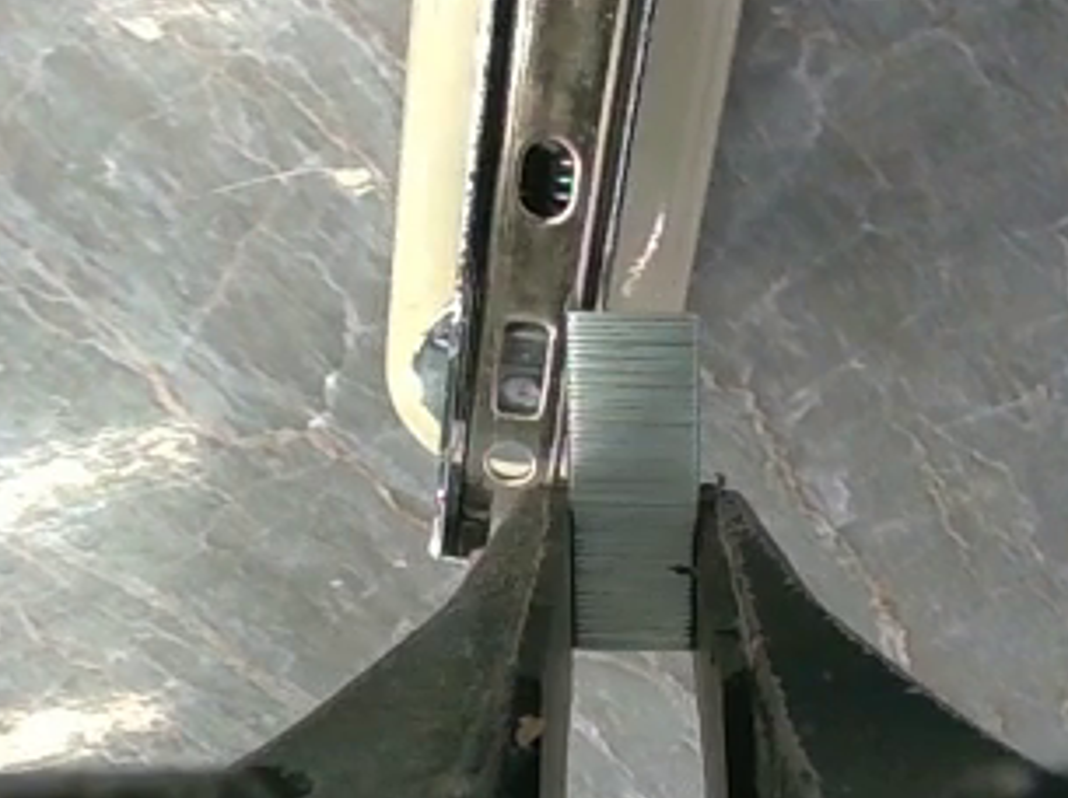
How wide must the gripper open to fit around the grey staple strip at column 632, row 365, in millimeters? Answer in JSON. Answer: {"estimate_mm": 13}
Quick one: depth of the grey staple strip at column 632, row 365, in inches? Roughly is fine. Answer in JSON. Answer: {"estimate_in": 5}
